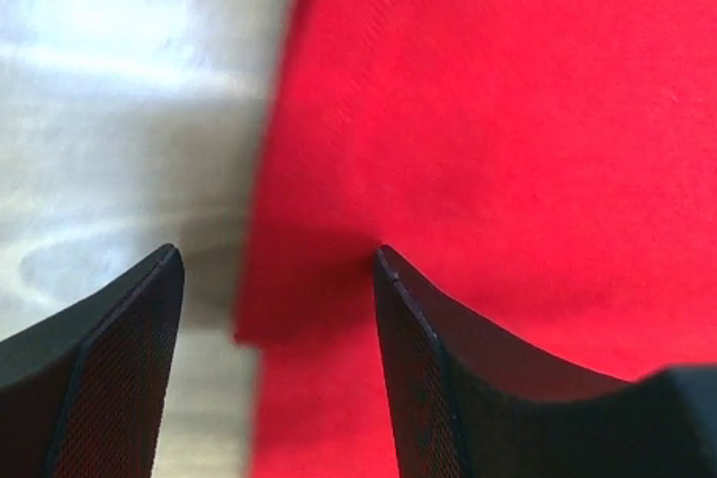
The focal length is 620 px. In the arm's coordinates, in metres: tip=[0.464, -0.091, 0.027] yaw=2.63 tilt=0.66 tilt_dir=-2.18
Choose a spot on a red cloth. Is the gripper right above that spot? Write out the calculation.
Red cloth: pixel (537, 96)
Going straight down, the gripper lands at: (273, 250)
Error right in the picture: about 0.064 m
Error up in the picture: about 0.038 m
Picture right, in the arm's axes = (cos(yaw), sin(yaw)) = (cos(2.63), sin(2.63)) = (-0.872, 0.490)
Picture up, in the arm's axes = (-sin(yaw), cos(yaw)) = (-0.490, -0.872)
Move = error right * picture right + error up * picture up = 0.064 * (-0.872, 0.490) + 0.038 * (-0.490, -0.872) = (-0.074, -0.002) m
Goal = tip + move = (0.464, -0.091) + (-0.074, -0.002) = (0.390, -0.093) m
Distance to move = sqrt((-0.074)^2 + (-0.002)^2) = 0.074 m
Lined up (within 0.02 m)? 0.074 >= 0.02, so no
